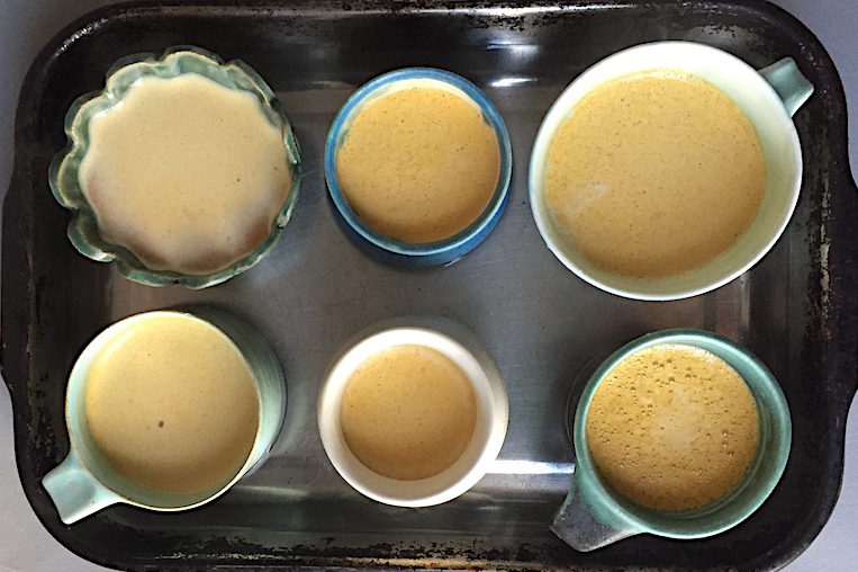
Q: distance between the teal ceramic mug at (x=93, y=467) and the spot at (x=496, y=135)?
about 23.7 cm

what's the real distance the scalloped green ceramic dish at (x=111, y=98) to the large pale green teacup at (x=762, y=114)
about 29.5 cm

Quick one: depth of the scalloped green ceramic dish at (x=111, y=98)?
about 57.0 cm

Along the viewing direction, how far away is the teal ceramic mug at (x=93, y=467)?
about 55.9 cm

